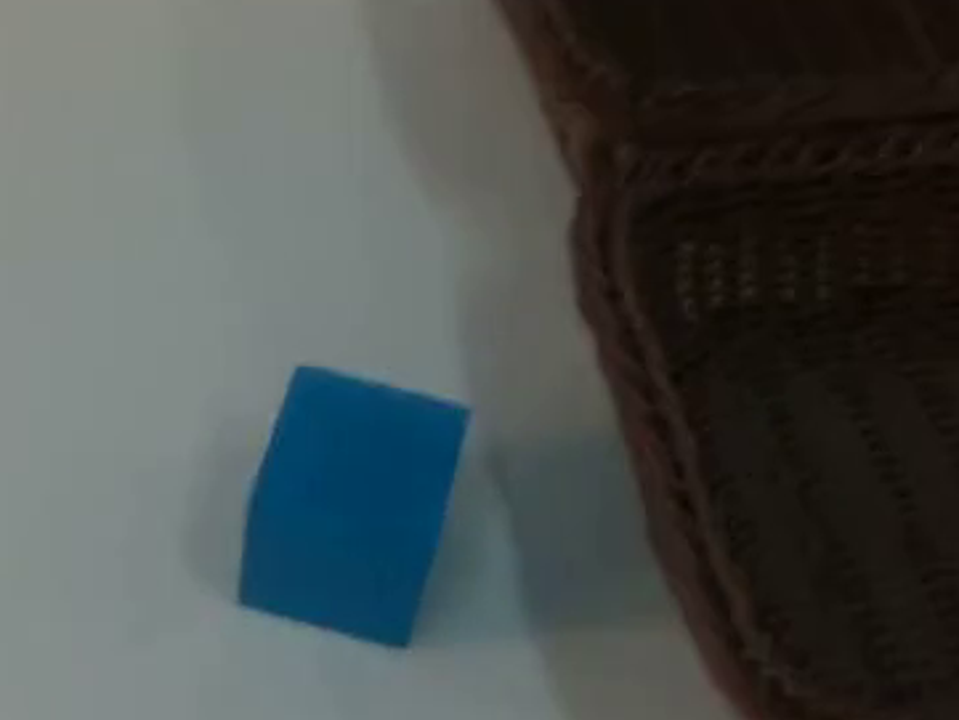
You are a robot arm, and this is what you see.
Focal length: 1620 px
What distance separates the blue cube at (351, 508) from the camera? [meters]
about 0.413 m
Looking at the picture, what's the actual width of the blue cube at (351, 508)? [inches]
about 1.9 in
